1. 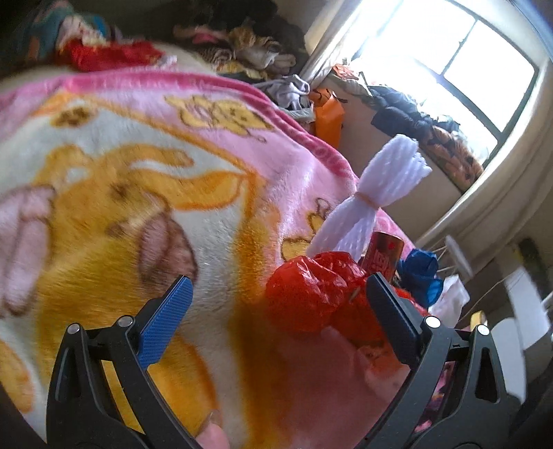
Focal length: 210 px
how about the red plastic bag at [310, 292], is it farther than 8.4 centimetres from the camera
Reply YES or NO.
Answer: YES
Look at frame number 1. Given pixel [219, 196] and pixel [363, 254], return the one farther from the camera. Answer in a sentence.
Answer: It would be pixel [219, 196].
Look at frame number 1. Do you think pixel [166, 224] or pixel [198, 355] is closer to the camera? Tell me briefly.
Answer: Should be pixel [198, 355].
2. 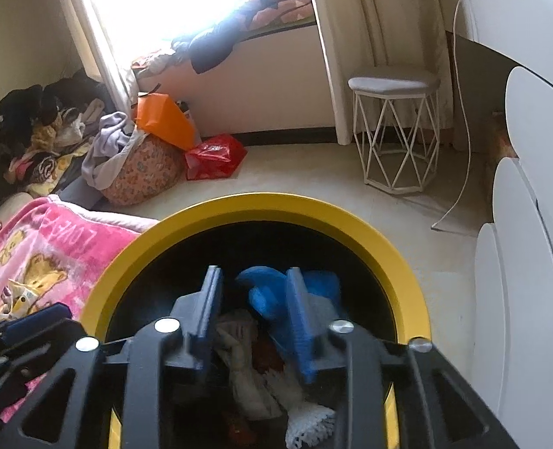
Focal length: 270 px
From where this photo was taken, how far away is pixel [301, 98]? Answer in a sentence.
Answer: It's roughly 125.6 centimetres from the lens.
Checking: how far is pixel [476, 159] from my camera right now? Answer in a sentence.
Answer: The depth is 96.3 centimetres.
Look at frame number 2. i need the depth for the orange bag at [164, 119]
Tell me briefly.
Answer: Estimated at 131.8 centimetres.
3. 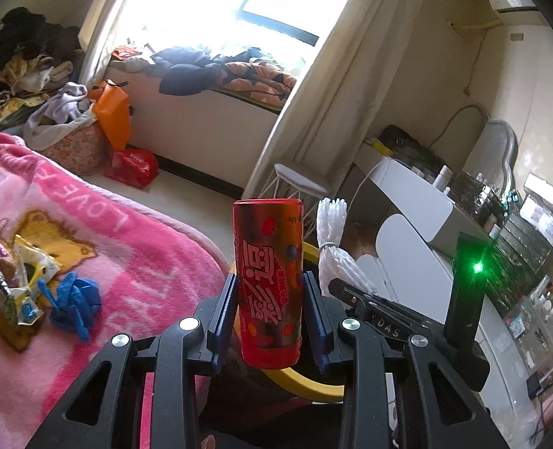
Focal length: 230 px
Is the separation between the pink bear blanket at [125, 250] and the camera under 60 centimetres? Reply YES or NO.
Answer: YES
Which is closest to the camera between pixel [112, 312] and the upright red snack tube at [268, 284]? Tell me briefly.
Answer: Looks like the upright red snack tube at [268, 284].
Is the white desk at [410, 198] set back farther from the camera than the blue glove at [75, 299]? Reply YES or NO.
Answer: YES
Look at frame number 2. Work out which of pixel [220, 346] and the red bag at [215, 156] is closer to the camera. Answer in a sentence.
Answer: Pixel [220, 346] is nearer the lens.
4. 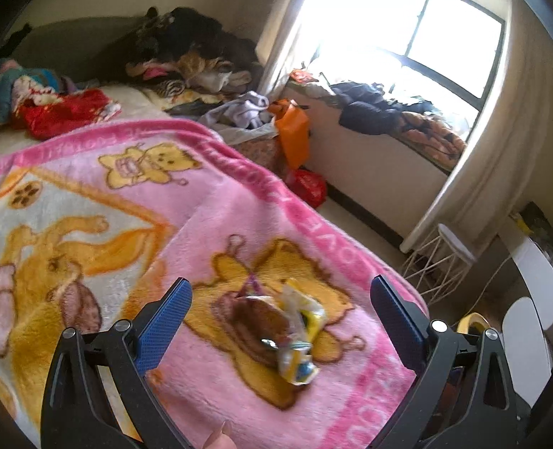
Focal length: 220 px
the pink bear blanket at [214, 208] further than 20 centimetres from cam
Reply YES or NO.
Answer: YES
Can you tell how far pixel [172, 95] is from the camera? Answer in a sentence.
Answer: It's 112.6 centimetres away.
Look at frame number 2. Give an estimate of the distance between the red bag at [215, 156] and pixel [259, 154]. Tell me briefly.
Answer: Around 26.2 centimetres, point to point.
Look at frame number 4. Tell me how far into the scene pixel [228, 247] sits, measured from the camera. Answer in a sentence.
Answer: Pixel [228, 247] sits about 27.5 centimetres away.
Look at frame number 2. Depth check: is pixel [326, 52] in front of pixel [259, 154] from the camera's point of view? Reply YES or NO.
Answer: YES
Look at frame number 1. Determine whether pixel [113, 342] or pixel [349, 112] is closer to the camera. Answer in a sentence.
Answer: Pixel [113, 342] is closest.
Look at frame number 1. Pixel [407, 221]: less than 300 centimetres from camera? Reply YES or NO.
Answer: YES
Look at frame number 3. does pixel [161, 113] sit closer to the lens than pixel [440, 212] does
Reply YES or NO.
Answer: NO
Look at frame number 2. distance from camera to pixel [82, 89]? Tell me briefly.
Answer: 133.4 centimetres or so.
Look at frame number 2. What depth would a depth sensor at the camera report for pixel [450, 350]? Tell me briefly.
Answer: About 51.8 centimetres from the camera.
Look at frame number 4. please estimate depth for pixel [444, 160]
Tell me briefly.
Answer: Depth: 100.9 centimetres.
